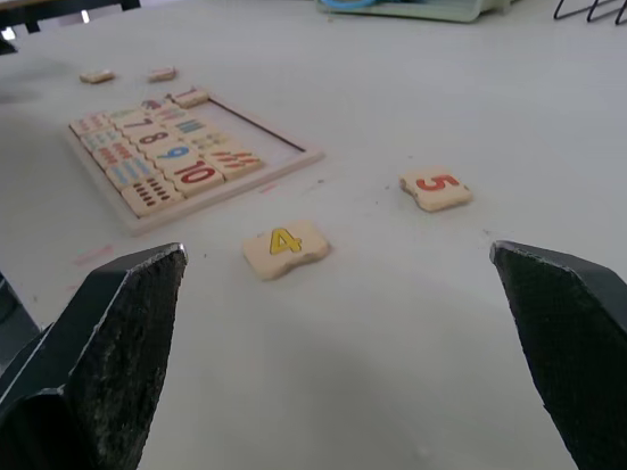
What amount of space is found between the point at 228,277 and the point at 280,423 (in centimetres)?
7.8

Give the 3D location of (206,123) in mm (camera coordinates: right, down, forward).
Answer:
(-82, -85, 335)

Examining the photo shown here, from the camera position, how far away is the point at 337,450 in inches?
5.29

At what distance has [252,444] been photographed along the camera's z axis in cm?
13.8

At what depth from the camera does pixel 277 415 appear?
0.476ft

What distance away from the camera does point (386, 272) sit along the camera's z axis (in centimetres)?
19.7

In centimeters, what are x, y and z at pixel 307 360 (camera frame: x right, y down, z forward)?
(-0.2, 4.5, 16.2)

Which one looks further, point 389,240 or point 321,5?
point 321,5

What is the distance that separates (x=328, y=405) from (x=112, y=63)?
52.9 cm

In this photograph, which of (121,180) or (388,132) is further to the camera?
(388,132)

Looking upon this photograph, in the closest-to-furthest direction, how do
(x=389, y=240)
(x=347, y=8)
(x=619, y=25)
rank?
(x=389, y=240), (x=619, y=25), (x=347, y=8)

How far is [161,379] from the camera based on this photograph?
0.273 feet

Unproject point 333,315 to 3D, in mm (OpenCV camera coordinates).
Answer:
(8, 32, 179)

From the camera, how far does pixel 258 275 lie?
0.201 metres

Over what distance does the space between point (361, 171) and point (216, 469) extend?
0.605ft

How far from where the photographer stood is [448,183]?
9.52 inches

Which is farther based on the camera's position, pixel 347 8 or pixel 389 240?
pixel 347 8

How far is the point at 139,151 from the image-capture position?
30.8cm

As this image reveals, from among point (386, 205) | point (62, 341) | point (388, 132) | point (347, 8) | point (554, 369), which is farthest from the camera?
point (347, 8)

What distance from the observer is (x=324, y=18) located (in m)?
0.616

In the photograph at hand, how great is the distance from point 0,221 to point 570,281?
291 mm

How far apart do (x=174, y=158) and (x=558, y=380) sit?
10.32 inches

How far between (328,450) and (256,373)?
38 millimetres
